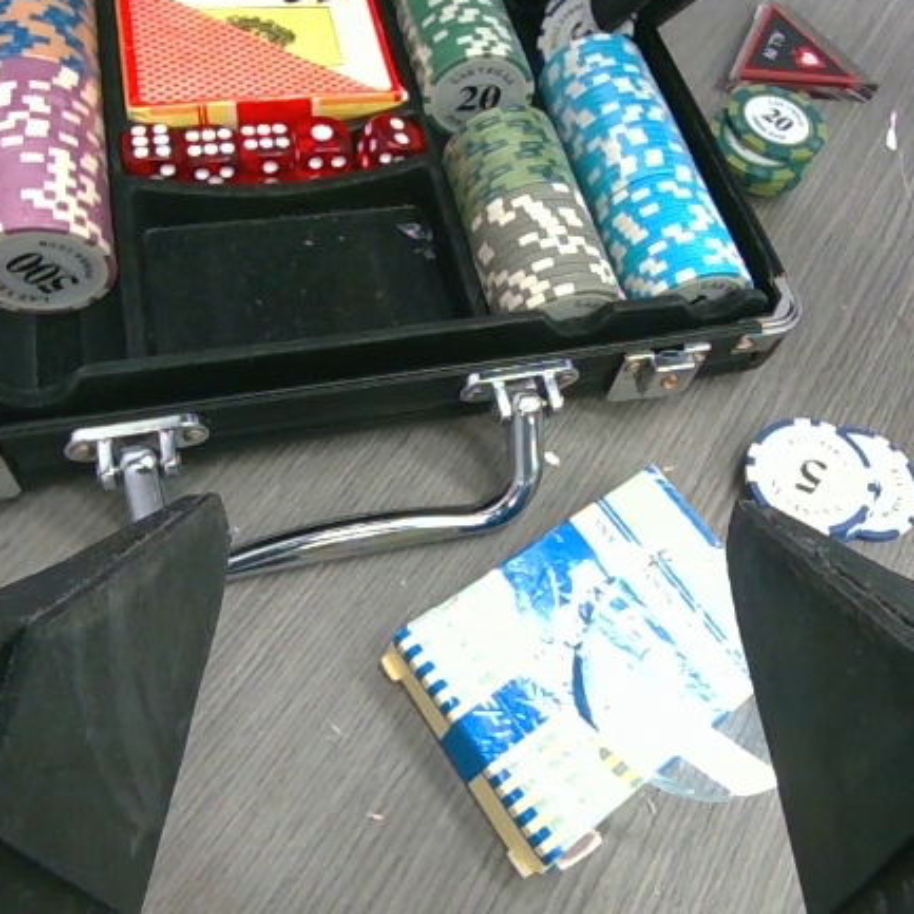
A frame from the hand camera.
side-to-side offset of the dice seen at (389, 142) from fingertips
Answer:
Left: 3.1 centimeters.
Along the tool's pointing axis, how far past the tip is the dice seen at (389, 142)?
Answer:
18.4 centimeters.
